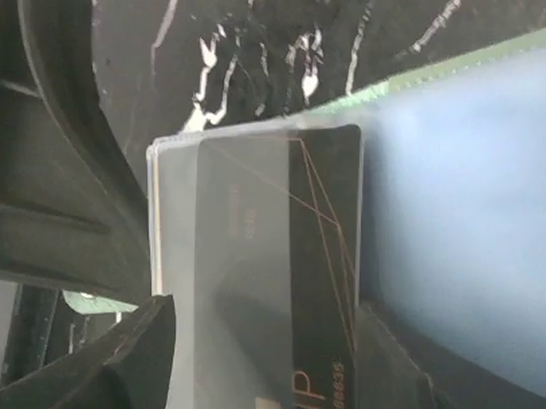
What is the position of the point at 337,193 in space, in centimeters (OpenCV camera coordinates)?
(1.5, -0.2, 14.0)

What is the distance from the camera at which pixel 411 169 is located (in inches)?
5.26

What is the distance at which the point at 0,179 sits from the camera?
192 mm

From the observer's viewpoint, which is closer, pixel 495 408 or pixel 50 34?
pixel 495 408

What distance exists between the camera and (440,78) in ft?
0.431

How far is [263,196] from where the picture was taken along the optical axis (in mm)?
153

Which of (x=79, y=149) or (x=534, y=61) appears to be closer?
(x=534, y=61)

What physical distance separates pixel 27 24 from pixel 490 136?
136 mm

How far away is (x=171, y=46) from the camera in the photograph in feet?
0.772

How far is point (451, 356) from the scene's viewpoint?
9.6 centimetres

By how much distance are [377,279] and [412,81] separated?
4.9 cm

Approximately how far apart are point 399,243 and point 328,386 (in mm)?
39

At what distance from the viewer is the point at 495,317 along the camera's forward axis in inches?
4.78

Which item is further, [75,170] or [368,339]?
[75,170]

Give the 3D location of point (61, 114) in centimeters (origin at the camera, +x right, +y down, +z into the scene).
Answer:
(-6.7, -2.8, 18.6)

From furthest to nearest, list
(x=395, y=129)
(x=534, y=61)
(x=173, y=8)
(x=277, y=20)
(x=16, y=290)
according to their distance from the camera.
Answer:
(x=16, y=290), (x=173, y=8), (x=277, y=20), (x=395, y=129), (x=534, y=61)

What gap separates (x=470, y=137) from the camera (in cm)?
12.4

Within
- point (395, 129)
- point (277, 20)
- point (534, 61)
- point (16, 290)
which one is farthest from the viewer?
point (16, 290)

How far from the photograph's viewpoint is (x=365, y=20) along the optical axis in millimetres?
157

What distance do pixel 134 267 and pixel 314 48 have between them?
0.095m

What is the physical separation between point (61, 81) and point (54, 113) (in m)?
0.012

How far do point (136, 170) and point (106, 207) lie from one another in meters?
0.064

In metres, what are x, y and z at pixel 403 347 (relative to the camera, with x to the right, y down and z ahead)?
(0.022, 0.025, 0.099)
